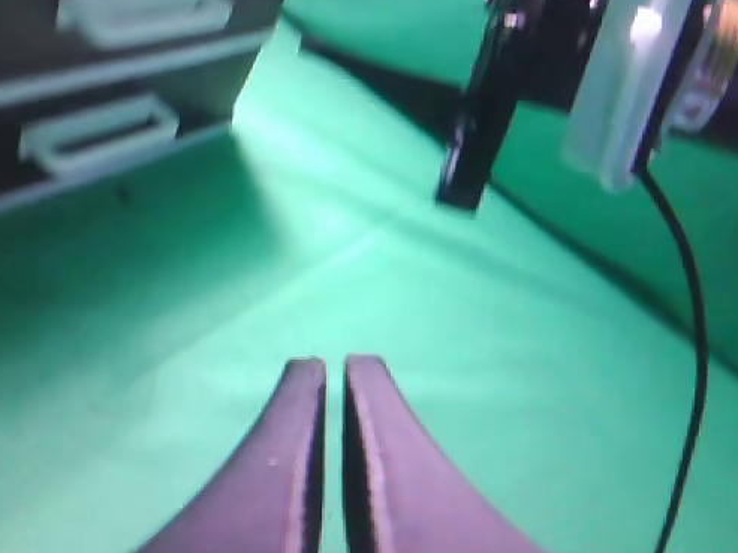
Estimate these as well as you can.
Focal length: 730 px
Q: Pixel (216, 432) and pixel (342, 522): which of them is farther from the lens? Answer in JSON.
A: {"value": "pixel (216, 432)"}
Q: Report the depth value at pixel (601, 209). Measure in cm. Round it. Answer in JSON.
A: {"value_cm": 71}
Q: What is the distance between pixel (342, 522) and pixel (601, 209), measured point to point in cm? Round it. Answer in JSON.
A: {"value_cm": 65}
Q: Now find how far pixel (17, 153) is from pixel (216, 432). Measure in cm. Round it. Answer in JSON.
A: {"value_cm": 20}
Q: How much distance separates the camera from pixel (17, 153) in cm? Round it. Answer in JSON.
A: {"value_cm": 43}
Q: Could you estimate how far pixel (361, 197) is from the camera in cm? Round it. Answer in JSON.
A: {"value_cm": 64}
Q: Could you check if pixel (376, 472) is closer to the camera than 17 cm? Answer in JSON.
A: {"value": true}
